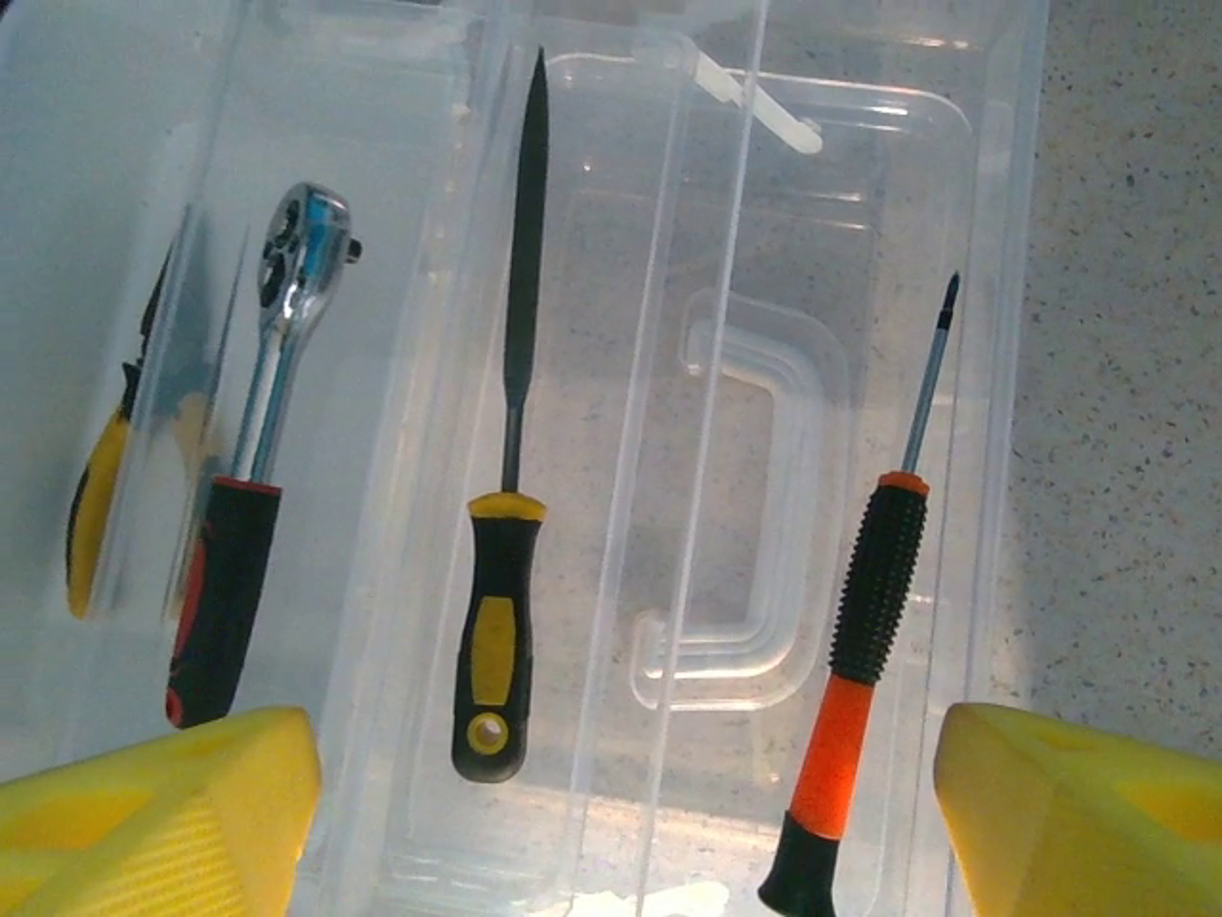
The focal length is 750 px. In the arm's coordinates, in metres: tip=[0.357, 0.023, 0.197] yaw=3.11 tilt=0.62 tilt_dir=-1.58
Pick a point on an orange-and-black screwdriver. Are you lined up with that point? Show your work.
Orange-and-black screwdriver: at (795, 889)
Spot straight below the gripper: (631, 643)
Offset right in the picture ≈ 0.033 m
Offset up in the picture ≈ -0.041 m
Picture right, in the arm's axes = (cos(yaw), sin(yaw)) = (cos(3.11), sin(3.11)) = (-1.000, 0.032)
Picture up, in the arm's axes = (-sin(yaw), cos(yaw)) = (-0.032, -1.000)
Move = offset right × picture right + offset up × picture up = 0.033 × (-1.000, 0.032) + (-0.041) × (-0.032, -1.000) = (-0.032, 0.042) m
New position = tip + move = (0.357, 0.023) + (-0.032, 0.042) = (0.325, 0.065) m
Distance to move = √((-0.032)² + 0.042²) = 0.053 m
Lined up (within 0.02 m)? 0.053 ≥ 0.02, so no
